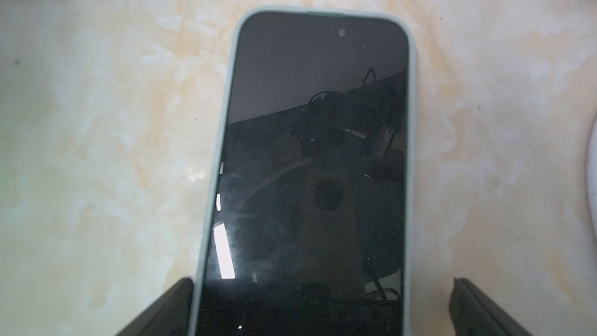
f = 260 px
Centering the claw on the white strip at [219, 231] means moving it 3.9 centimetres to the left and 1.6 centimetres up.
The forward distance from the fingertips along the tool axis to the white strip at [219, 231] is 0.6 centimetres.
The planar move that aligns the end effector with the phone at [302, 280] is 0.9 centimetres to the left and 0.5 centimetres up.
